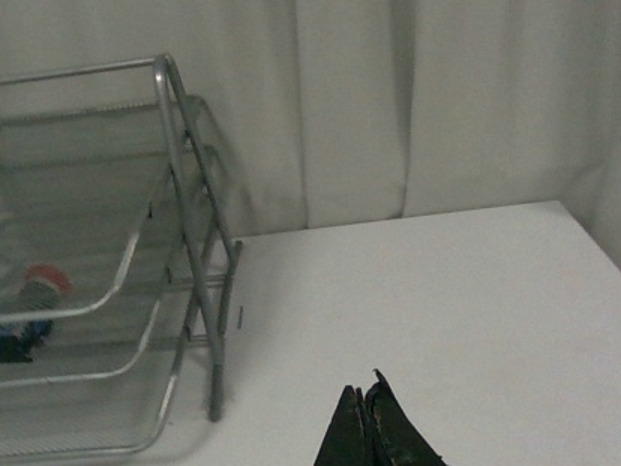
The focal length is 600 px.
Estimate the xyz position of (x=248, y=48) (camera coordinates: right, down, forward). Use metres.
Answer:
(-0.063, -0.185, 0.607)

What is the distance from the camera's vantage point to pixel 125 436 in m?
0.47

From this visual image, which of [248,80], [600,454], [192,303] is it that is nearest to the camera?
[600,454]

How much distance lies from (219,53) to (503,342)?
391 mm

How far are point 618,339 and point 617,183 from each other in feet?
0.73

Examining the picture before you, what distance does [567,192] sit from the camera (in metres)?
0.71

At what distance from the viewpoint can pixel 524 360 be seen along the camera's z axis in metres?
0.51

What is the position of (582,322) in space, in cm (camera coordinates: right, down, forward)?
(24.8, 8.3, 54.8)

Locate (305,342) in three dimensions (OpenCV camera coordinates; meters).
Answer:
(-0.005, 0.103, 0.555)

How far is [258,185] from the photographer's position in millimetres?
688

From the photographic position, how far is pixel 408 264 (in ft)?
2.12

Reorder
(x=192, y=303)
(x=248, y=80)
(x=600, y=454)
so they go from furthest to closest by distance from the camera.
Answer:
1. (x=248, y=80)
2. (x=192, y=303)
3. (x=600, y=454)

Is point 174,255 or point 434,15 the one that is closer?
point 174,255

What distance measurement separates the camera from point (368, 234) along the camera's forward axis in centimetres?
70.4

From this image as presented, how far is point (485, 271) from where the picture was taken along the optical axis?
2.051ft

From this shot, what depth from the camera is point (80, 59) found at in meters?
0.59

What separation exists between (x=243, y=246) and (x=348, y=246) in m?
0.12

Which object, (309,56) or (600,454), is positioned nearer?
(600,454)

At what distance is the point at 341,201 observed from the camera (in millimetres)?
704

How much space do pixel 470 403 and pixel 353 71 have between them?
0.34 m

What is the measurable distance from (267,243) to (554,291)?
0.32 m

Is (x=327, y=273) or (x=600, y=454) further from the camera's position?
(x=327, y=273)

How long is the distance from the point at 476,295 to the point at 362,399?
1.725 ft
